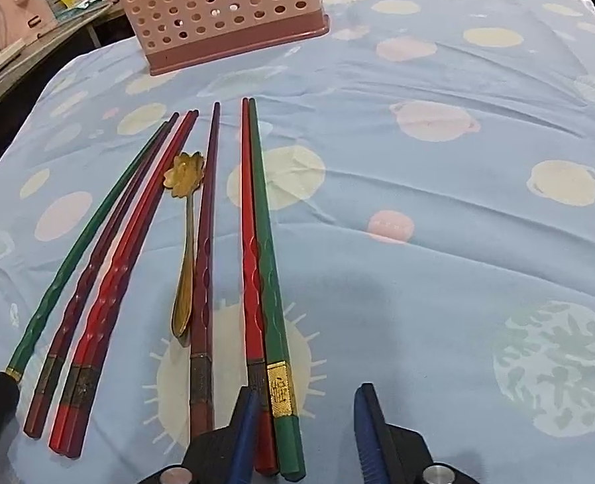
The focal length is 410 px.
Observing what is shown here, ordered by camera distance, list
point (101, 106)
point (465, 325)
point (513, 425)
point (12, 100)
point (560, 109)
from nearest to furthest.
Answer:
point (513, 425) < point (465, 325) < point (560, 109) < point (101, 106) < point (12, 100)

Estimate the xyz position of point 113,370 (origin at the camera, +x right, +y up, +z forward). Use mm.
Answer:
(-78, -52, 154)

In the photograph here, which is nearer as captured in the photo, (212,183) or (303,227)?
(303,227)

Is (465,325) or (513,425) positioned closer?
(513,425)

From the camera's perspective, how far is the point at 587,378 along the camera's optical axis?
0.11 metres

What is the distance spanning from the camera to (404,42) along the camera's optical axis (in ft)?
0.98

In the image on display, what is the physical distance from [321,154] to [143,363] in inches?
5.36

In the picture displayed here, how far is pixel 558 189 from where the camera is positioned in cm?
16.6

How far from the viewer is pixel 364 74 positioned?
27.0 cm

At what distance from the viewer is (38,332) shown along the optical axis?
0.589ft

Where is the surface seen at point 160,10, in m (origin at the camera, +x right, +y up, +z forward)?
(-0.129, 0.222, 0.330)

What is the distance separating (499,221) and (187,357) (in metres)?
0.14

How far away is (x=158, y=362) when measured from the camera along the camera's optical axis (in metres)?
0.15

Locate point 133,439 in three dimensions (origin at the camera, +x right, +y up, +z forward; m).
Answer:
(-0.062, -0.071, 0.131)

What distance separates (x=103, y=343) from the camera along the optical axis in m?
0.16

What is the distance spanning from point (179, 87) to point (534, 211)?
29.6cm

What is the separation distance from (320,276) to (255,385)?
51mm

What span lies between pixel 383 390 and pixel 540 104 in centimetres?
20.2

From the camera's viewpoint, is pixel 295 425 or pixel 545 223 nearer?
pixel 295 425

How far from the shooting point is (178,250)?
0.630 feet

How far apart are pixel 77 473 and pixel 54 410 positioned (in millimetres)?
33

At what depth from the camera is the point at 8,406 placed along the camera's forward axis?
145 millimetres

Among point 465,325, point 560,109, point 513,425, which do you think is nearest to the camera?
point 513,425
